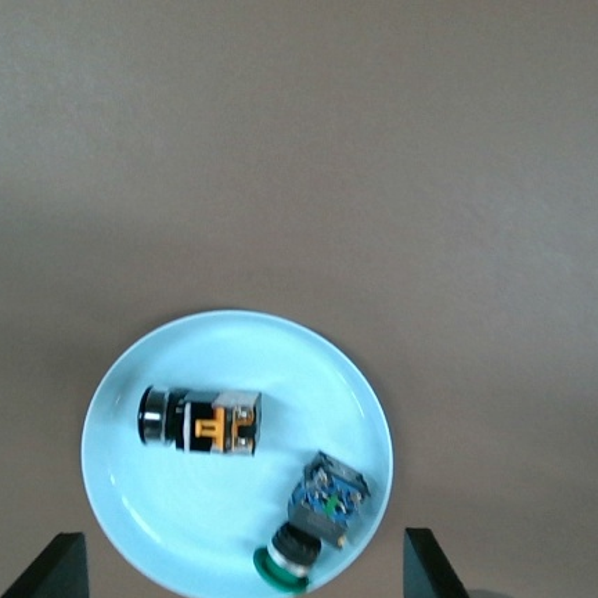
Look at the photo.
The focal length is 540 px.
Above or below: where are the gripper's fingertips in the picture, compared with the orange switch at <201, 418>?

Below.

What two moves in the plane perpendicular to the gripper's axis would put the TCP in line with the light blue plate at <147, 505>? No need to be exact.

Left by 8 cm, down by 6 cm.

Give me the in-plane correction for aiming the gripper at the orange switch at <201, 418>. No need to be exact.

Left by 3 cm, up by 1 cm.

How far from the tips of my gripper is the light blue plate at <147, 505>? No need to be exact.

19 cm.

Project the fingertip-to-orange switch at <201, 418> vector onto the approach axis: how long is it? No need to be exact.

13 cm.

